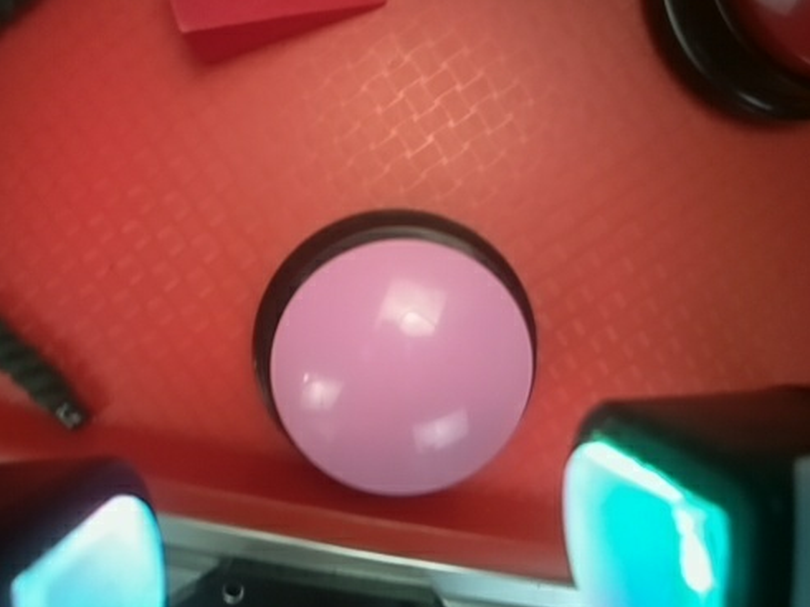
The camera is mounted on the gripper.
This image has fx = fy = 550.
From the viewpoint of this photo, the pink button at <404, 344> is 14.2 cm away.
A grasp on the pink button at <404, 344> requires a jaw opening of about 7.0 cm.
